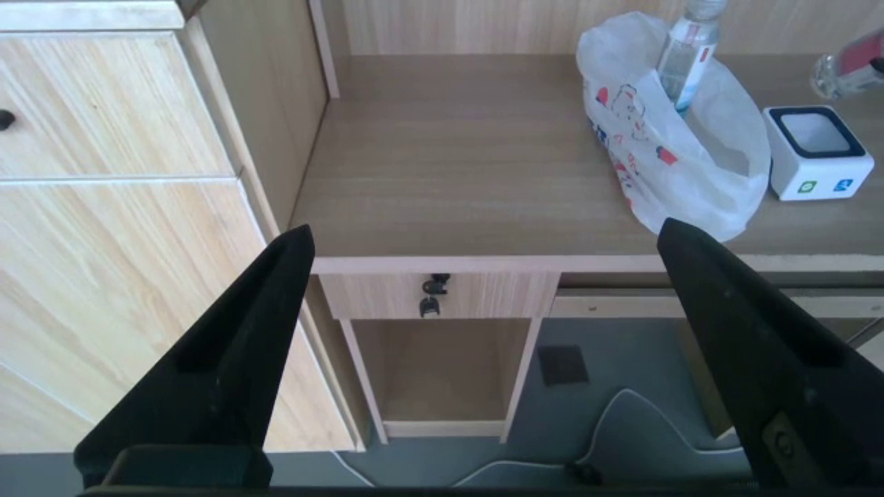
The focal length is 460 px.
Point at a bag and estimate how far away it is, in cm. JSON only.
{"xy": [678, 133], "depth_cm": 44.9}
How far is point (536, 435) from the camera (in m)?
1.02
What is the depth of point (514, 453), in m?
0.99
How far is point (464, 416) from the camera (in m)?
0.94
